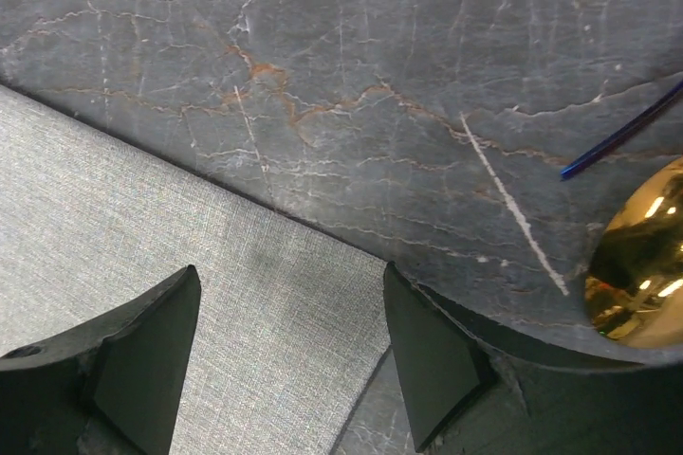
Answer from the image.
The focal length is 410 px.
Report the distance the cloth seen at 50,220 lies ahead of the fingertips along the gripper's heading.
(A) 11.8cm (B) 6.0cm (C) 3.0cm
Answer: B
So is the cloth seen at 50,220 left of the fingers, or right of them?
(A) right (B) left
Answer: B
